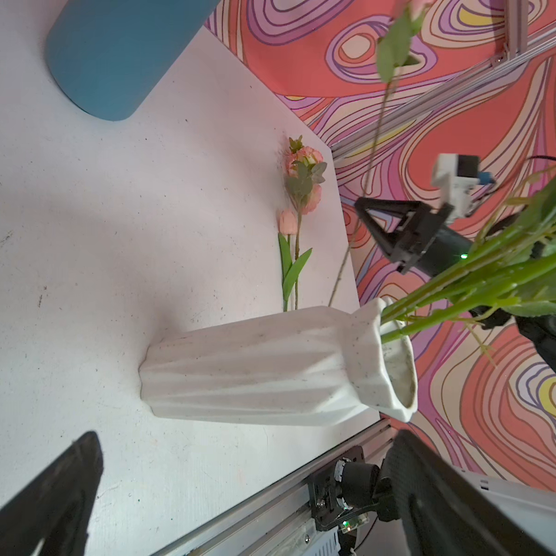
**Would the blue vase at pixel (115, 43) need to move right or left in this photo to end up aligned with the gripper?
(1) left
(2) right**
(2)

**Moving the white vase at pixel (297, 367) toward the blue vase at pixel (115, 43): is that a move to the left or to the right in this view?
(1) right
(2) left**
(2)

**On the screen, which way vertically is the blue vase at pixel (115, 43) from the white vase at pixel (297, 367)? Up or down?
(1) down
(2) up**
(2)

